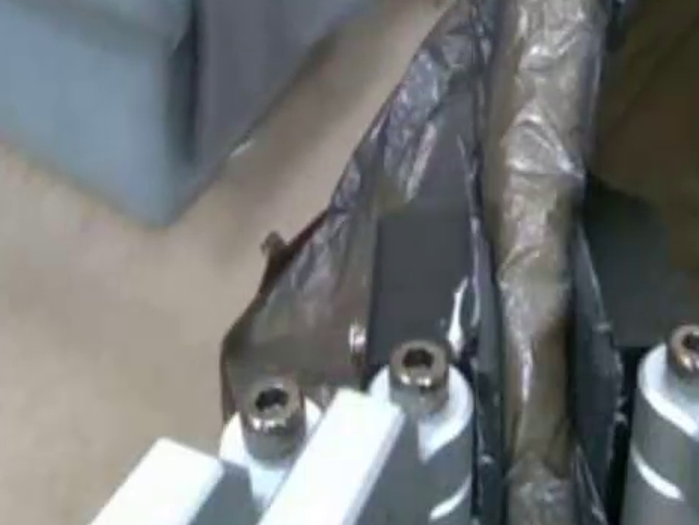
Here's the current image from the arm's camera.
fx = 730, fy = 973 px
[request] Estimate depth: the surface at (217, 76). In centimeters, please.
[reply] Around 52.9 centimetres.
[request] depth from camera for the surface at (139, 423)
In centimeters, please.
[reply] Around 58.1 centimetres.
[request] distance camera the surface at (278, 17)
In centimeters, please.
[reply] Around 59.5 centimetres.
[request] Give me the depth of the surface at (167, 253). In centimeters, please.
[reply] Around 67.6 centimetres.
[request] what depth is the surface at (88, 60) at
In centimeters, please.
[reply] Around 59.4 centimetres.
